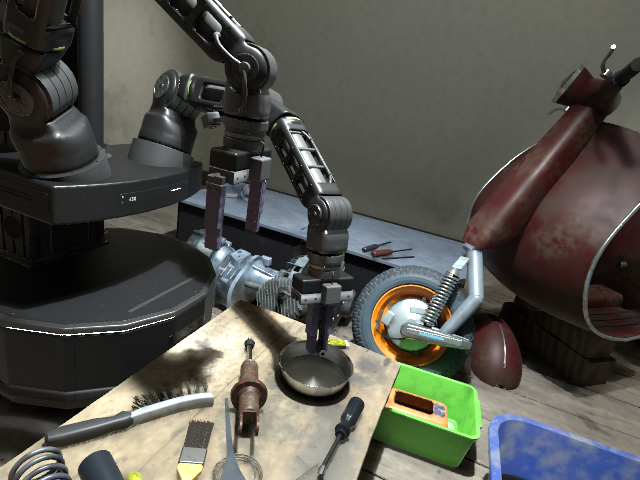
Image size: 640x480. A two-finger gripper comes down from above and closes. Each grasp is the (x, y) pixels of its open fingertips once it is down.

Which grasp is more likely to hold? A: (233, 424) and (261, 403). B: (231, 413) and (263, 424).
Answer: B

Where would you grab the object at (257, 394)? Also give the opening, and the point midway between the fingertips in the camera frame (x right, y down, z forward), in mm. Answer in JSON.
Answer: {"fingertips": [[231, 418], [263, 418]], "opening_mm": 52, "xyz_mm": [-119, 294, 705]}

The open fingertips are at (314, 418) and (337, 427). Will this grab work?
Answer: No

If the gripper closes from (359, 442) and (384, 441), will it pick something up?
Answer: No

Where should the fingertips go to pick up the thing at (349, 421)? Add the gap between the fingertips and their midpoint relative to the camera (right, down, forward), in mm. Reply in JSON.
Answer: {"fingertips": [[323, 429], [360, 439]], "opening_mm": 64, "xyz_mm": [37, 331, 729]}

